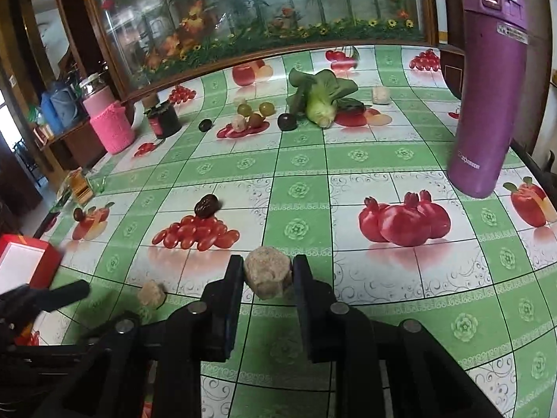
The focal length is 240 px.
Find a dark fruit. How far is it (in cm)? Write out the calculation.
Pixel: (209, 204)
Edges: (197, 216), (216, 197)
Size in pixels = sqrt((216 - 197)**2 + (216 - 197)**2) = 27 px
Real size ~ 2.6 cm
Depth = focal length * real size / size in pixels = 240 * 2.6 / 27 = 23.1 cm
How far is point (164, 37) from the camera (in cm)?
100.7
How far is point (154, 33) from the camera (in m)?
0.993
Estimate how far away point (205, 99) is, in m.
0.507
